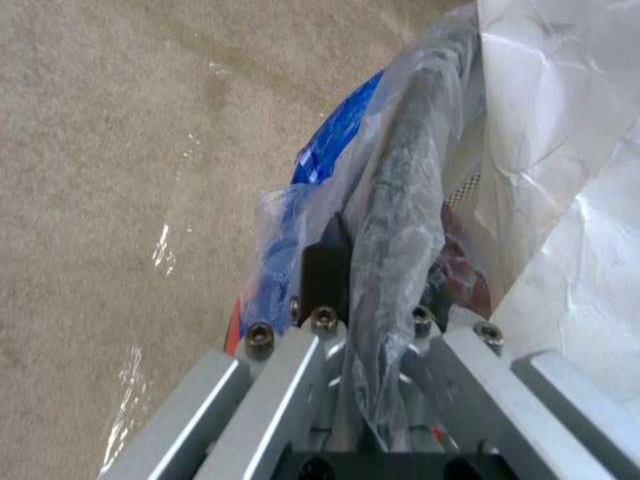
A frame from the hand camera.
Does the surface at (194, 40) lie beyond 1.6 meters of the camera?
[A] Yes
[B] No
[B]
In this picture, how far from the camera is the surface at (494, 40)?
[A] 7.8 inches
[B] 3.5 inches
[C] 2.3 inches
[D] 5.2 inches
[D]
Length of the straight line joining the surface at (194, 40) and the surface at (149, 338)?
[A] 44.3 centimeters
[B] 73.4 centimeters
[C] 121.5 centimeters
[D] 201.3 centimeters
[A]
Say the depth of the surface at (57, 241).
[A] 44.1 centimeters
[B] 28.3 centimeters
[A]
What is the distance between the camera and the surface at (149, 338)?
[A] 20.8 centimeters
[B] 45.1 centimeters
[B]
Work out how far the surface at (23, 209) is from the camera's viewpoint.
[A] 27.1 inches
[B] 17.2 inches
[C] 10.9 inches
[B]
